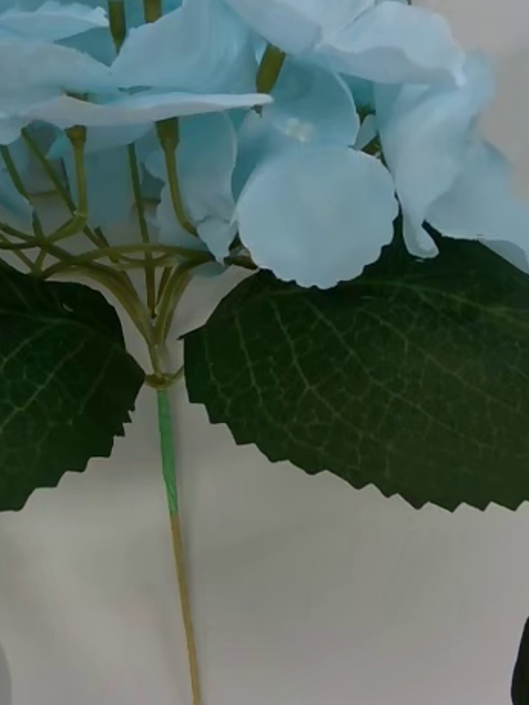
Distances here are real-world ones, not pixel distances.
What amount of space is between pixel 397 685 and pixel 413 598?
0.123ft

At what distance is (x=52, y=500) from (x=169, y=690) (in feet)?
0.27

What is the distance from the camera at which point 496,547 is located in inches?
8.75

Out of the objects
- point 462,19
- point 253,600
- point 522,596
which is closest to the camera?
point 462,19

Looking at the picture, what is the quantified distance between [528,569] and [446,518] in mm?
43

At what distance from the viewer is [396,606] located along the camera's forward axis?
21.9cm

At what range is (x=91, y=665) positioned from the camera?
19.9cm

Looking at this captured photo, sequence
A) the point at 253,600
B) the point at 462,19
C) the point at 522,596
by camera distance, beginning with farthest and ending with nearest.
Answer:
the point at 522,596 → the point at 253,600 → the point at 462,19

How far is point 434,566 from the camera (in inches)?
8.60

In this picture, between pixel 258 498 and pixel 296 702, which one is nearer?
pixel 258 498

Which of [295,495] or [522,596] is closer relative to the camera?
[295,495]

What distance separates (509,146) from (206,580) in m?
0.17

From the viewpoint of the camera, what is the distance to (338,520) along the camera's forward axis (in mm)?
206

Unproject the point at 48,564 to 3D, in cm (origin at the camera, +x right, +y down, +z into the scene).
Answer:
(-6.8, 6.6, 18.8)

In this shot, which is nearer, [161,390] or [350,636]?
[161,390]

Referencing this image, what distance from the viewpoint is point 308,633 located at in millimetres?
214

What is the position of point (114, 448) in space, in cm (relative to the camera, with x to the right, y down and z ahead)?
(-4.6, 2.9, 18.3)

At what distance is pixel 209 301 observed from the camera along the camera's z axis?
178mm

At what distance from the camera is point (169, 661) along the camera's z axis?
0.20m

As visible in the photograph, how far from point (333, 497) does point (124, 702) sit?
0.10 m

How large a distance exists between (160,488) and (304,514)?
0.161 feet

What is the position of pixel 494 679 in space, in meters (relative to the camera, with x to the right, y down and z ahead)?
(0.089, 0.128, 0.238)

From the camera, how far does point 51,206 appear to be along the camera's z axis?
0.534 feet
